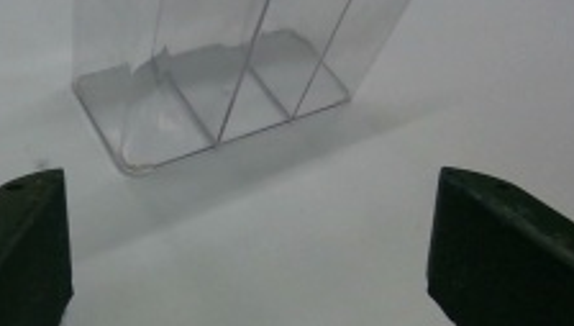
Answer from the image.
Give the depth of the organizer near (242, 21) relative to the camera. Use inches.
7.1
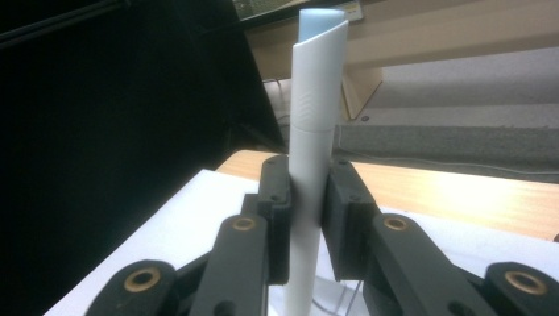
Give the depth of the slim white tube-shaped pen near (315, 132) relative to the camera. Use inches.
3.2
